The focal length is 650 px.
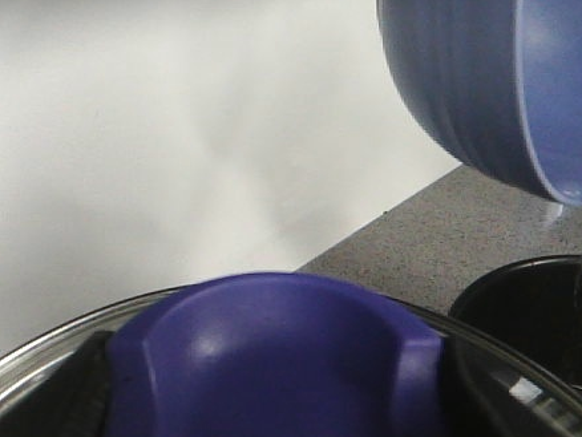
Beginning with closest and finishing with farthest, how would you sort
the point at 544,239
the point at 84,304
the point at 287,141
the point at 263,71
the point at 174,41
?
the point at 174,41
the point at 84,304
the point at 263,71
the point at 287,141
the point at 544,239

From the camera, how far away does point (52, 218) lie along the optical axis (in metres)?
0.34

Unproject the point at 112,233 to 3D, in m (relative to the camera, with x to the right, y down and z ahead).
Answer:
(-0.103, 0.008, 0.378)

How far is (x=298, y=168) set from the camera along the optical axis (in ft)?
1.59

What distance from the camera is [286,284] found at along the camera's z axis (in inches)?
4.22

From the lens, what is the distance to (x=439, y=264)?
1.820ft

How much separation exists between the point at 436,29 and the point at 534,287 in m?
0.17

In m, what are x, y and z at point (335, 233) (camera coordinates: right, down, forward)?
(0.038, 0.013, 0.567)

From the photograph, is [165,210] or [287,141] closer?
[165,210]

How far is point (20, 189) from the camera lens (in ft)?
1.06

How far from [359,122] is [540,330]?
0.23 m

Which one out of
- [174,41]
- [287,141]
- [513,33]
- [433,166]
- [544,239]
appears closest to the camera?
[513,33]

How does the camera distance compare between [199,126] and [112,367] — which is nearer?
[112,367]

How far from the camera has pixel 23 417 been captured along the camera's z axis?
83 millimetres

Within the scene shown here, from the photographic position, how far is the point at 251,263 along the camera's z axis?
1.614 feet

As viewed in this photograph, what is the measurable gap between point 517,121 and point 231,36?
0.704 feet

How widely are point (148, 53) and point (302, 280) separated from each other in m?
0.27

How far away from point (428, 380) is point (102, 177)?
11.34 inches

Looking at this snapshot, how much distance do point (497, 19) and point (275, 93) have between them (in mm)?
242

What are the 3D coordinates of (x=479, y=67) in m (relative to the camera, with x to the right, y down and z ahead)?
(0.061, -0.049, 0.214)

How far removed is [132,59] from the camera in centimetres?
33.8

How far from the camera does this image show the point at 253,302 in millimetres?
106

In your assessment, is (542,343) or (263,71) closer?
(542,343)
